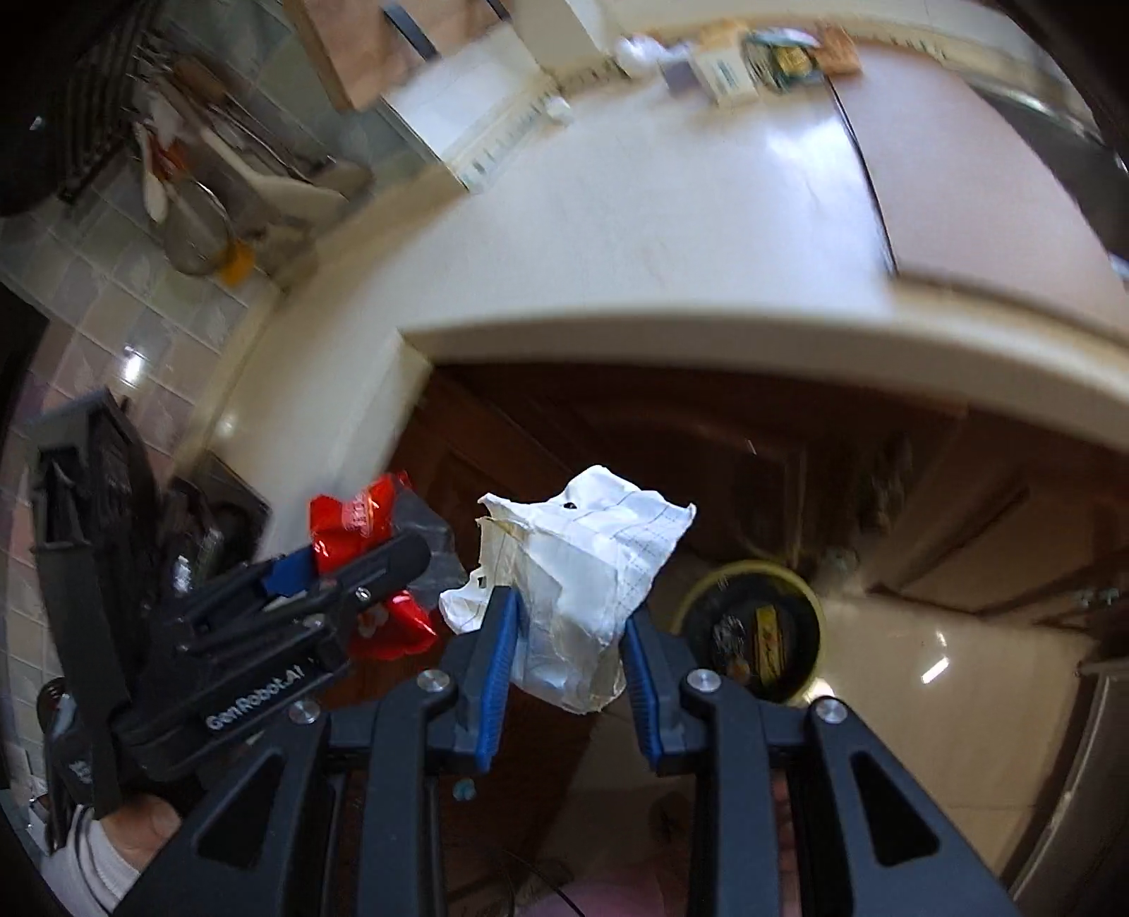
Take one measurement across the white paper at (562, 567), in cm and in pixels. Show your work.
Real size ≈ 7.1 cm
Opposite edges: (515, 682), (603, 468)
Size in the image = √((603 − 515)² + (682 − 468)²) = 231 px
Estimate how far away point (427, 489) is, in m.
0.346
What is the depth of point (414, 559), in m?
0.149
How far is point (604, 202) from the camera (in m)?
0.225
